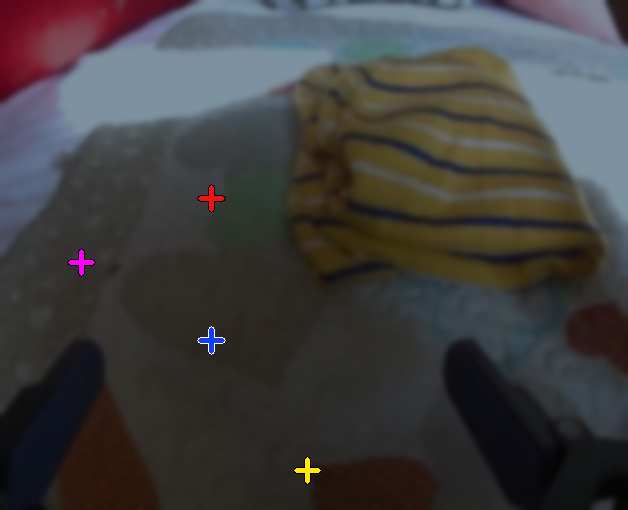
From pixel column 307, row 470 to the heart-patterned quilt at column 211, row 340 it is 8 cm.
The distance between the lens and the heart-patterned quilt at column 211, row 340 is 21 cm.
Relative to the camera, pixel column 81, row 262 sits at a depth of 24 cm.
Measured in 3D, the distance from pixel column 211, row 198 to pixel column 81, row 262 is 11 cm.
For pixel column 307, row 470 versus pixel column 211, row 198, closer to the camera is pixel column 307, row 470.
